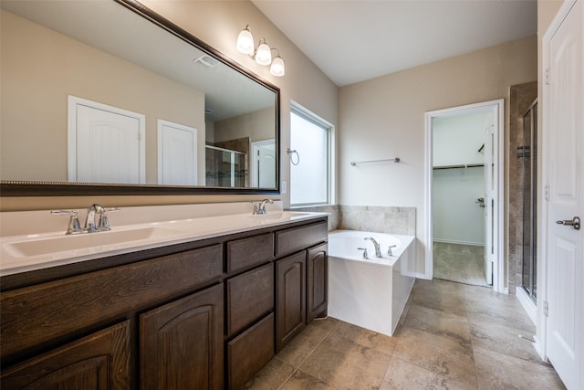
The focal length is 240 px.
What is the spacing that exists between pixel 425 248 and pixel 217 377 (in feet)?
8.49

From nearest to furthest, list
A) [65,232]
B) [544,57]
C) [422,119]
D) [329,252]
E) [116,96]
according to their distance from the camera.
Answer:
1. [65,232]
2. [116,96]
3. [544,57]
4. [329,252]
5. [422,119]

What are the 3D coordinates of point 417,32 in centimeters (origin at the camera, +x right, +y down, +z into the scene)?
(119, -154, 225)

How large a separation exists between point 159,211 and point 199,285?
0.56 meters

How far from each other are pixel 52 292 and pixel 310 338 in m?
1.56

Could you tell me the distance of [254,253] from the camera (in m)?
1.23

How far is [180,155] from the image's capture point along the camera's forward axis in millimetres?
1443

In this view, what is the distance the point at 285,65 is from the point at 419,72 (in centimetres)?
170

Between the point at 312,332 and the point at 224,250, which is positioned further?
the point at 312,332

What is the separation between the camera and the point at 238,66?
5.91ft

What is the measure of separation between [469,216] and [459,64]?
9.68 ft

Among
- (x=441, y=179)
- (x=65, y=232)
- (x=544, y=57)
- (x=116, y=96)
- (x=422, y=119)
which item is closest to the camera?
(x=65, y=232)

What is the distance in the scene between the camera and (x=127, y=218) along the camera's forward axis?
1.17 meters

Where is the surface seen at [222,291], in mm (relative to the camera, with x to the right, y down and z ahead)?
(-312, 432, 1058)

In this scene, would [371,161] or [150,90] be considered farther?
[371,161]

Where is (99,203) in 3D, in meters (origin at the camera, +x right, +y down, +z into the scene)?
(-0.90, 0.04, 1.11)

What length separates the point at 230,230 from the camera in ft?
3.59

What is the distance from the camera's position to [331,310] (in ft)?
6.59

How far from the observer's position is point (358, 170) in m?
3.25

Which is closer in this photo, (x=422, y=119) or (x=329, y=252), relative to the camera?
(x=329, y=252)

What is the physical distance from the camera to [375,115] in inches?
123

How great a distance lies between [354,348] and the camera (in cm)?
161

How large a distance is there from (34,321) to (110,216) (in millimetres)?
610
